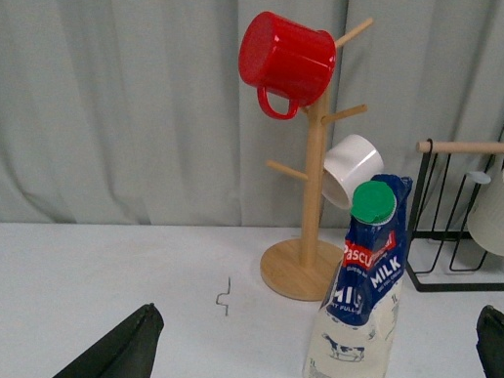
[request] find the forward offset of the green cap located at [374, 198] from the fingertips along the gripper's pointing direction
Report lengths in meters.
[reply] 0.177
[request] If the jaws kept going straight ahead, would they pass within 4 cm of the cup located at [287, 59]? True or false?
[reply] True
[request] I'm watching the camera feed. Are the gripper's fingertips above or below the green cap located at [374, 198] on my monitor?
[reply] Below
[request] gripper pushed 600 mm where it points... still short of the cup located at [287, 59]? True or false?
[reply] False
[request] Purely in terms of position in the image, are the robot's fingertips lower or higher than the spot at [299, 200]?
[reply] Lower
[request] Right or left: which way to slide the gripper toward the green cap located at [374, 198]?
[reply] right
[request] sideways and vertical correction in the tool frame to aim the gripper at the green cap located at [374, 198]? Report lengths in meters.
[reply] 0.063 right / 0.054 down
